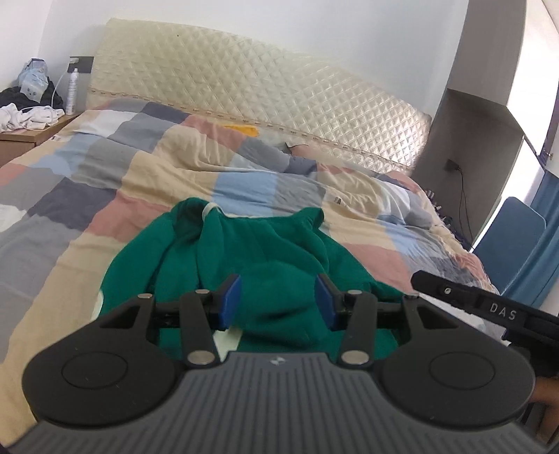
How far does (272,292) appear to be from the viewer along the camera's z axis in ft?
1.08

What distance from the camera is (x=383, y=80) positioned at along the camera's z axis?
122.2cm

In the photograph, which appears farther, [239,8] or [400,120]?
[400,120]

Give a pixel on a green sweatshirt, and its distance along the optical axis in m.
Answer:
[265, 251], 0.440 m

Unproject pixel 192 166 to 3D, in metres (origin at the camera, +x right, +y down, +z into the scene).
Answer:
(-0.258, -0.159, 0.739)

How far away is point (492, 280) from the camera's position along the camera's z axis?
1.16 metres

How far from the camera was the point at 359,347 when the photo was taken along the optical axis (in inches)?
2.53

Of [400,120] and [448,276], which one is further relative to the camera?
[400,120]

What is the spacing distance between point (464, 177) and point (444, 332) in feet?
6.13

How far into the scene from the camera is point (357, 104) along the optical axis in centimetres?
116.6

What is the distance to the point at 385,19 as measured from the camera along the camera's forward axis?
103.9cm

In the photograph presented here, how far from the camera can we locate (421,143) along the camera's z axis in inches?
53.38

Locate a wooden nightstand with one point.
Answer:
(31, 132)

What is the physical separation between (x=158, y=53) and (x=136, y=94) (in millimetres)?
202

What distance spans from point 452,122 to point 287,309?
1709 mm

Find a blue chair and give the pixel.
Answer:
(514, 244)

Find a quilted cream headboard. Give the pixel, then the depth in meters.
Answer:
(279,94), 1.066 meters

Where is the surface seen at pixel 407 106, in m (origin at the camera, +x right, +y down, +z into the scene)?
(0.704, -0.627, 1.232)

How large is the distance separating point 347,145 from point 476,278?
865 mm

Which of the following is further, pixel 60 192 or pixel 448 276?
pixel 448 276

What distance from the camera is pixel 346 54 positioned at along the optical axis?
1.12 meters
